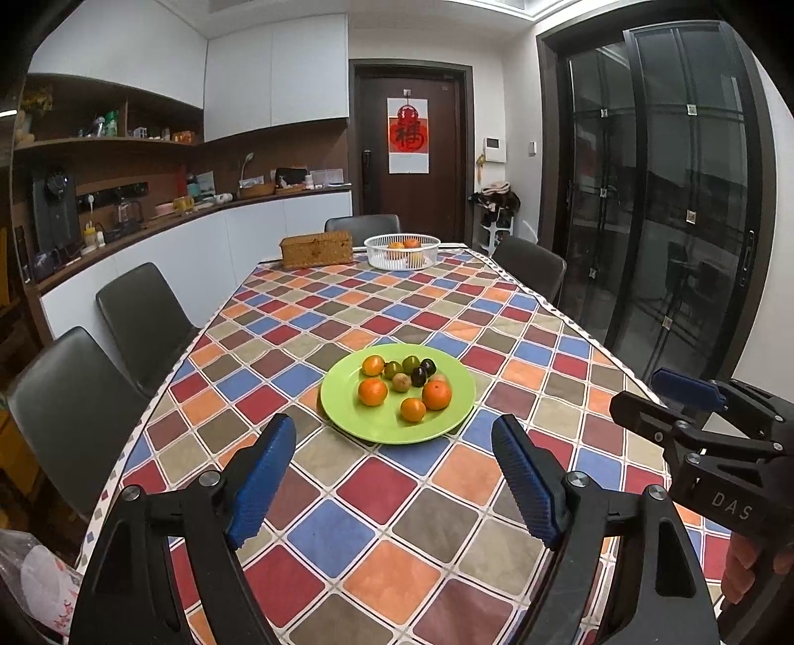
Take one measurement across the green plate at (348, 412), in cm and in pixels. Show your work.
Real span ~ 21.7 cm
Edges: (320, 394), (475, 394)
Apparent span = 475 - 320 = 155 px
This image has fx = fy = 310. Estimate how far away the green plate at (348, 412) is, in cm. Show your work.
Depth = focal length * real span / apparent span = 310 * 21.7 / 155 = 43.4 cm
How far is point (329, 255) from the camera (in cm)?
102.3
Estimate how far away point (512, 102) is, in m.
1.73
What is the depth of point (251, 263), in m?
1.96
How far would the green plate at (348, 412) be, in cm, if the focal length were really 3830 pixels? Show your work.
Depth = focal length * real span / apparent span = 3830 * 21.7 / 155 = 536.2 cm
